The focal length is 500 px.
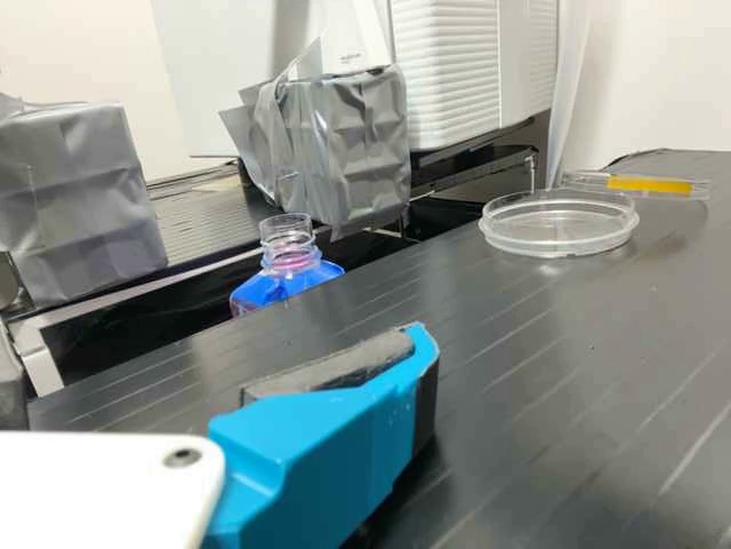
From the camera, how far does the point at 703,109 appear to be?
583 mm

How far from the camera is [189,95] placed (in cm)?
63.2

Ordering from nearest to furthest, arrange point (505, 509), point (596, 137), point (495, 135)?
point (505, 509) < point (495, 135) < point (596, 137)

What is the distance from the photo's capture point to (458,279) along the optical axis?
280 mm

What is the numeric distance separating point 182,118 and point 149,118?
29.2 cm

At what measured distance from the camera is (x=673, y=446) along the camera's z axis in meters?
0.15

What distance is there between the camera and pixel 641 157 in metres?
0.51

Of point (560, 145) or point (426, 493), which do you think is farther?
point (560, 145)

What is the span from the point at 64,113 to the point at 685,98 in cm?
63.5

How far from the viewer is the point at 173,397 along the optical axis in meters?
0.20

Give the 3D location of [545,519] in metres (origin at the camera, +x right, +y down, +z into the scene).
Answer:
(0.045, 0.062, 0.127)

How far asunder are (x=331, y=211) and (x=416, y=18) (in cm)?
17.7

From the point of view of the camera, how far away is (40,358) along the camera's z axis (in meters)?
0.33

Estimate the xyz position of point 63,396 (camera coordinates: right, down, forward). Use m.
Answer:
(-0.129, 0.052, 0.215)

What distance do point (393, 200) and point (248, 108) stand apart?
0.19 m

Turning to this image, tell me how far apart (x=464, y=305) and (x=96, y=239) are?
0.24 m

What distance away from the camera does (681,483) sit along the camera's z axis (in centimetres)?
13.3

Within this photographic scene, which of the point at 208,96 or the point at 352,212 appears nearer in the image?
the point at 352,212

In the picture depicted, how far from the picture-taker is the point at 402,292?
273 mm

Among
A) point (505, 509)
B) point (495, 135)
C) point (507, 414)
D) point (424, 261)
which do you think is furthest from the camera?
point (495, 135)

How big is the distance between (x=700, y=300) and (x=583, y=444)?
11.9 centimetres

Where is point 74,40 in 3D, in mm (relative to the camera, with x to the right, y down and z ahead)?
(-472, -381, 818)

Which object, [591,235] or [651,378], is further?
[591,235]
